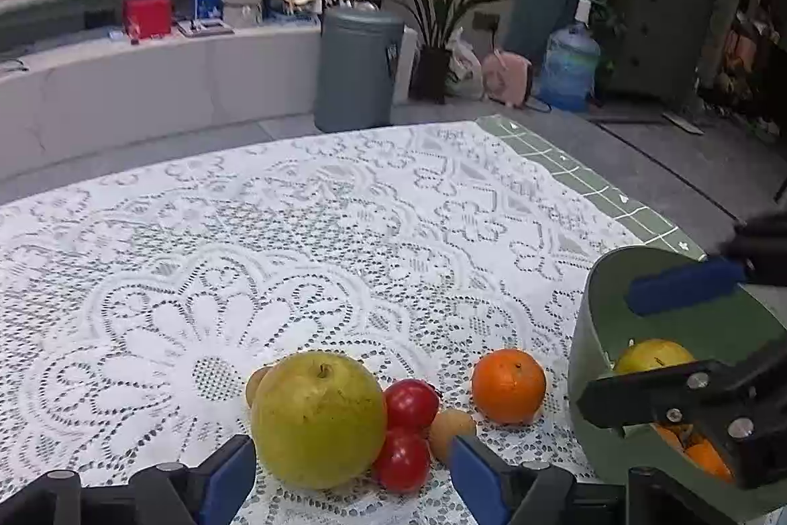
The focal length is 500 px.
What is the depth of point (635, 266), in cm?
29.7
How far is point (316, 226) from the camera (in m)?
0.405
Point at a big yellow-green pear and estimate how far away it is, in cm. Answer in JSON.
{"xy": [320, 417], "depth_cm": 20.1}
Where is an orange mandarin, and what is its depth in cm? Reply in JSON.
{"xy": [509, 385], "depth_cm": 26.3}
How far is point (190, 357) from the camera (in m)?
0.291
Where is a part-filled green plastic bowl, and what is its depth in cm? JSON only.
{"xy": [595, 340], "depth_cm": 21.7}
